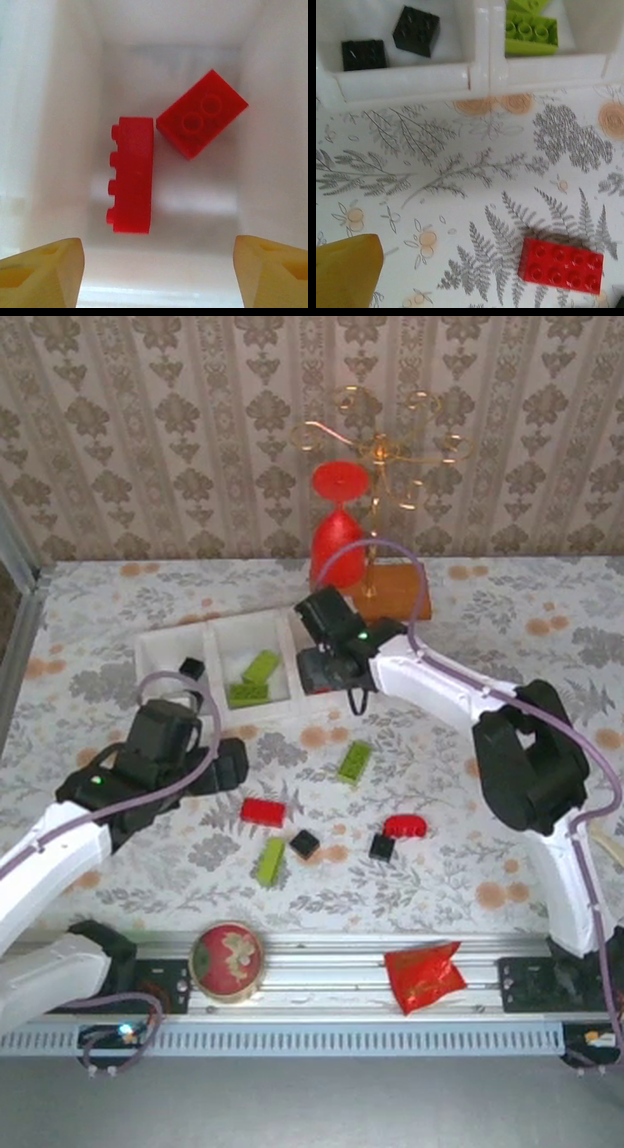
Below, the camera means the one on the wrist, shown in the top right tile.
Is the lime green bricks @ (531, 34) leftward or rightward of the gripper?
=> Measured against the claw, the lime green bricks @ (531, 34) lies right.
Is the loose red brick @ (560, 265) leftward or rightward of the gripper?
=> Measured against the claw, the loose red brick @ (560, 265) lies right.
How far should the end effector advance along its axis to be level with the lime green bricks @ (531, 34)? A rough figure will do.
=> The gripper's remaining advance to be level with the lime green bricks @ (531, 34) is 19cm.
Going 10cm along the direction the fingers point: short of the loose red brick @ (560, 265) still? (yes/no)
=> no
